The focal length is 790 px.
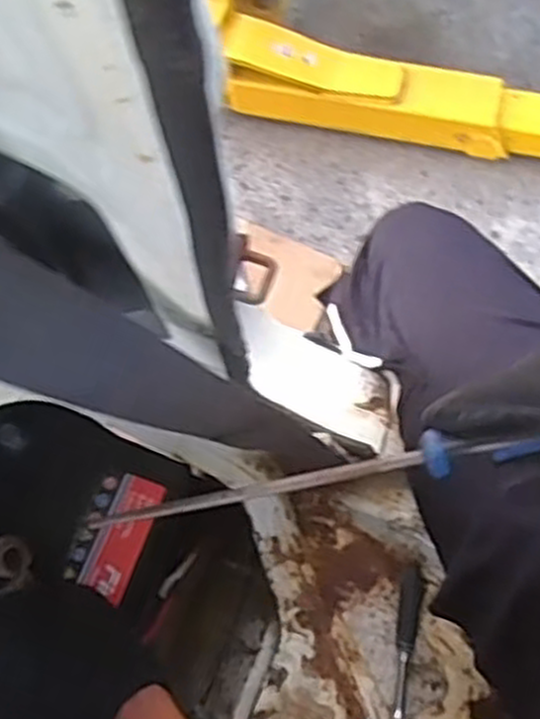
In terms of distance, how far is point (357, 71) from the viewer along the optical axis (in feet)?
4.366

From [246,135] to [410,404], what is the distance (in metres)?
0.996

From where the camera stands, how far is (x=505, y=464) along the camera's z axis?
399 mm

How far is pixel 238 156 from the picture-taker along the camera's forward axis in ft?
4.762

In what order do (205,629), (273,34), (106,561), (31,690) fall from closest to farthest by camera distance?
(31,690), (106,561), (205,629), (273,34)

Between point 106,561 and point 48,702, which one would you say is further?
point 106,561

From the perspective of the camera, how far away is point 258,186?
1.440m

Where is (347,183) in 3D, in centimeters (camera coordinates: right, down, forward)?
(14.2, -32.3, 144.0)

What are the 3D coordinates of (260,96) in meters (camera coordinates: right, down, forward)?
(-0.017, -0.466, 1.384)

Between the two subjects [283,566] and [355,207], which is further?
[355,207]

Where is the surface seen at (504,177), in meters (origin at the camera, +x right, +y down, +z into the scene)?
(0.422, -0.328, 1.413)

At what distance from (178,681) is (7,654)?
0.756 feet

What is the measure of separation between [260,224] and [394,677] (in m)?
0.952

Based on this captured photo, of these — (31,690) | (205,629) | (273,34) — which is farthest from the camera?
(273,34)

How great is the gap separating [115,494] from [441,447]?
273mm

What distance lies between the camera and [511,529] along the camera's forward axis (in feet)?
1.579

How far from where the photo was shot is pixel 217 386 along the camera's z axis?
16.04 inches

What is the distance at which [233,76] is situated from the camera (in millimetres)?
1342

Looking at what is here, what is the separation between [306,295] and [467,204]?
1.094 ft

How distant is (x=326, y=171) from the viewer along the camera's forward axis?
1.448 meters

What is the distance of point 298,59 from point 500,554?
3.444 ft

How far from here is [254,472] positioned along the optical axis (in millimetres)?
618

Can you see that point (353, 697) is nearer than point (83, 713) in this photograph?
No
